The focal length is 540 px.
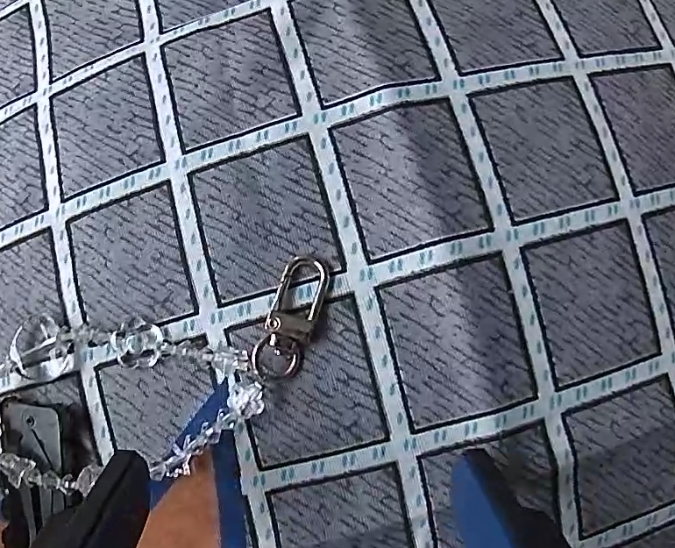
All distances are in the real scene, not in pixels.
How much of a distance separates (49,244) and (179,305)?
46 mm

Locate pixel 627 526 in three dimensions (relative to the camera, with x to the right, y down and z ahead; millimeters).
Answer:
(81, 67, 121)

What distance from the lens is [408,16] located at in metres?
0.14

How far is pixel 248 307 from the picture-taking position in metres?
0.14

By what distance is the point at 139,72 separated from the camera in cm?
14.5

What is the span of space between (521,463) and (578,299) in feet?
0.14

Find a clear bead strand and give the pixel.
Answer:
(143, 345)

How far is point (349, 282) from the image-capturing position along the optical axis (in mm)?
134

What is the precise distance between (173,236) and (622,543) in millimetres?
149

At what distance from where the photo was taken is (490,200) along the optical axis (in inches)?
5.28

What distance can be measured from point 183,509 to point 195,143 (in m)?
0.10

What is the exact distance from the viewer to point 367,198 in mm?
136

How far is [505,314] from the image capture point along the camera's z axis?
13.0cm

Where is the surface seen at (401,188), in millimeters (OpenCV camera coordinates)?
(16, -22, 135)

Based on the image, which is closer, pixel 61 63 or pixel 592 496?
pixel 592 496

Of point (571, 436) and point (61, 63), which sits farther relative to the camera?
point (61, 63)

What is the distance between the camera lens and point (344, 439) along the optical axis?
13.0 centimetres
